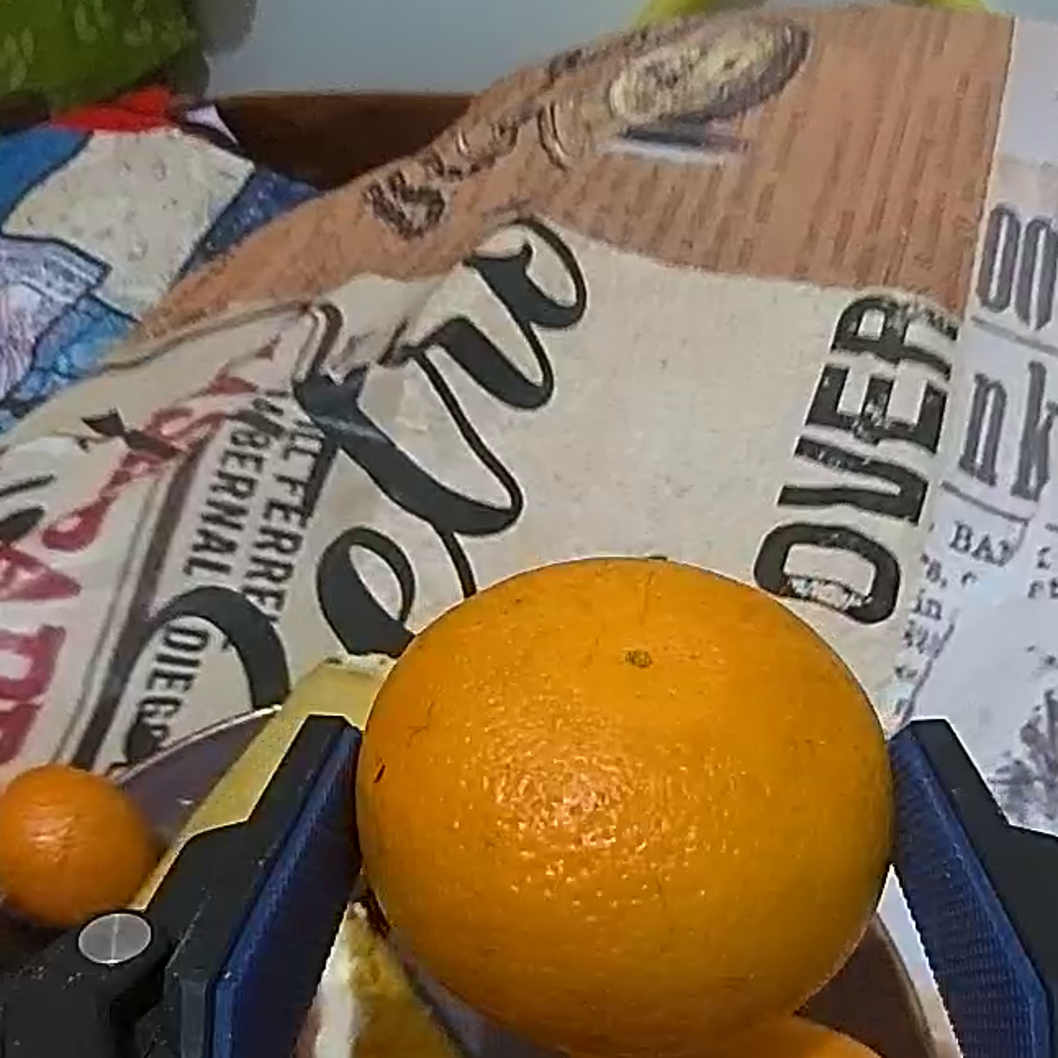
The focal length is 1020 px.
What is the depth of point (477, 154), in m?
0.472
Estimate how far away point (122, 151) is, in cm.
81.5
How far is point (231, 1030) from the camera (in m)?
0.068
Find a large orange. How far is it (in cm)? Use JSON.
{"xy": [626, 800], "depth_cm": 9.5}
